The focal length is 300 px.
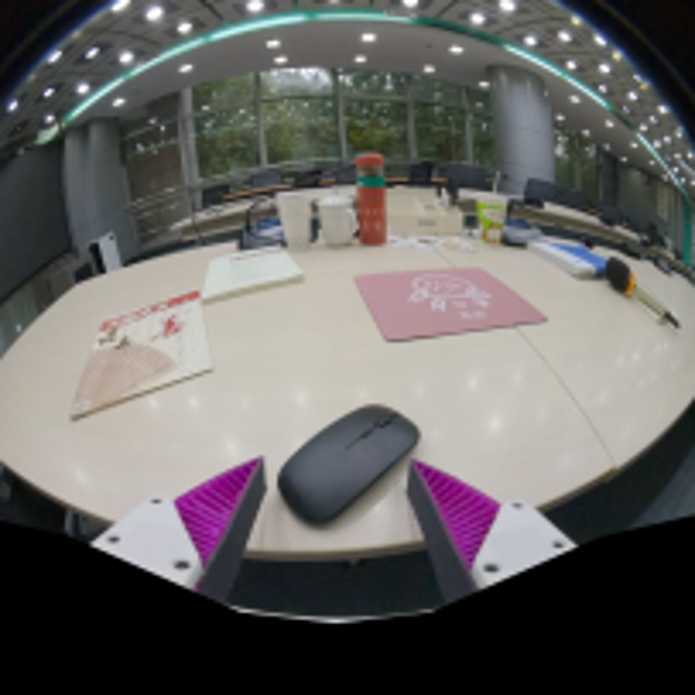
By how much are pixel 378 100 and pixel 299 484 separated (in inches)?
232.35

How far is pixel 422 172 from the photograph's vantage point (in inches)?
108.84

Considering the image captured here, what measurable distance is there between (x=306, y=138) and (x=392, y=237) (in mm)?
4876

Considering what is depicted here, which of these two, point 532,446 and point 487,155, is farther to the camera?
point 487,155

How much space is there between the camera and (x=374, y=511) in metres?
0.177

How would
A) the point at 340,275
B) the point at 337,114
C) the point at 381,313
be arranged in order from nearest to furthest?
the point at 381,313
the point at 340,275
the point at 337,114

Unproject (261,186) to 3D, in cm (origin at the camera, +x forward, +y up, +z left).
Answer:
(381.4, 236.8, 123.1)

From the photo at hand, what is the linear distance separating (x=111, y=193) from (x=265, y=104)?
9.998 feet

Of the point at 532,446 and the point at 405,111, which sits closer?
the point at 532,446

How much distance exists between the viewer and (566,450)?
0.638ft

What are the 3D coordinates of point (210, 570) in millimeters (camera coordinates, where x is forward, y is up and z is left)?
(65, -69, 42)

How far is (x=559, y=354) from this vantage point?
30.4 cm

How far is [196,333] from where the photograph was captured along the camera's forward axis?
1.239 feet

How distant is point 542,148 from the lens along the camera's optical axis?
2742mm

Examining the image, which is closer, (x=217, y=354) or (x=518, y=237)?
(x=217, y=354)

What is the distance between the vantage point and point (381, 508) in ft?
0.588

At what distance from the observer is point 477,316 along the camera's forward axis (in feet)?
1.246

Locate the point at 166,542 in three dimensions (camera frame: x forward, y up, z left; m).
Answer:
(0.066, -0.062, 0.057)

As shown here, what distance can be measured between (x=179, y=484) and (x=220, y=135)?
5.626 meters

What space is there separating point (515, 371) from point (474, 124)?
6.382 metres

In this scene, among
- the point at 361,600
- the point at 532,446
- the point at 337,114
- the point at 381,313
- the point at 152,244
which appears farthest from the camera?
the point at 152,244

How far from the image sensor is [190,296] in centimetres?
49.6

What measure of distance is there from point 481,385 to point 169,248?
571.2 centimetres
